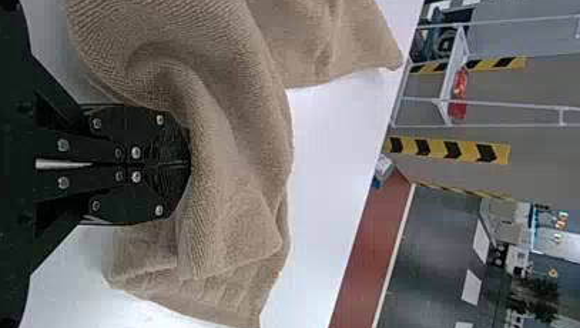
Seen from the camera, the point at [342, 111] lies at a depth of 0.41 m.
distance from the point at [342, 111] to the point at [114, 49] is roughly 0.29 m
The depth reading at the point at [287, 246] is 0.34 m.
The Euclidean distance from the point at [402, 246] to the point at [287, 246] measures 2.90 m.
